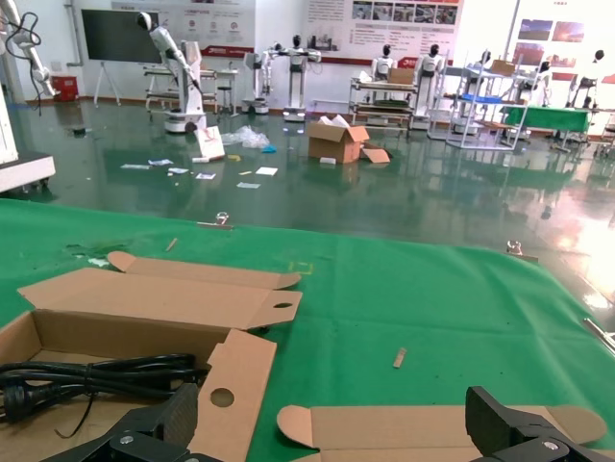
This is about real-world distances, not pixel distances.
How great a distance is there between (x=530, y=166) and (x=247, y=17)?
4427 millimetres

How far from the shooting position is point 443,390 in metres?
0.405

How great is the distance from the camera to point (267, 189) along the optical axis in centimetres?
329.6

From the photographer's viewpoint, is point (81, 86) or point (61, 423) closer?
point (61, 423)

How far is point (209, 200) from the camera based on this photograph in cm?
298.4

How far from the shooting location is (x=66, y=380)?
34.3cm

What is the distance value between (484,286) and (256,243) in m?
0.398

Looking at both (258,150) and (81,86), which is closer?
(258,150)

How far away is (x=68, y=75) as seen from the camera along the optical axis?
18.199 feet

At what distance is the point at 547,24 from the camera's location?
489.3 cm

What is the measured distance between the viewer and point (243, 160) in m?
4.005

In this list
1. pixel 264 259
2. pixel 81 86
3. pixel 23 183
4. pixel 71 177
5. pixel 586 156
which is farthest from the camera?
pixel 81 86

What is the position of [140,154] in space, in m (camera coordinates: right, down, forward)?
(-1.774, -0.829, 3.937)

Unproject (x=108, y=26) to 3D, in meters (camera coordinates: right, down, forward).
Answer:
(-2.889, -2.965, 5.336)

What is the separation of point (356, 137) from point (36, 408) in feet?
12.720

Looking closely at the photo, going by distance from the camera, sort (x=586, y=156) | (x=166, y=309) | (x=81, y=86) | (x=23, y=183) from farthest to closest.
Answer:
(x=81, y=86)
(x=586, y=156)
(x=23, y=183)
(x=166, y=309)

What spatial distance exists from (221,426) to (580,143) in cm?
630.3

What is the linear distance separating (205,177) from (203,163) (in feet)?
1.509

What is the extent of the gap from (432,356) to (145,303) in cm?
34.8

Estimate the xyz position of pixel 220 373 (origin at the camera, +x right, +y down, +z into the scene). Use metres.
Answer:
(-0.077, 0.122, 0.327)

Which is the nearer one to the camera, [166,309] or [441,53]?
[166,309]

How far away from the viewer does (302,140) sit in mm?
4919

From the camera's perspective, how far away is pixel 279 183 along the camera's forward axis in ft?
11.289
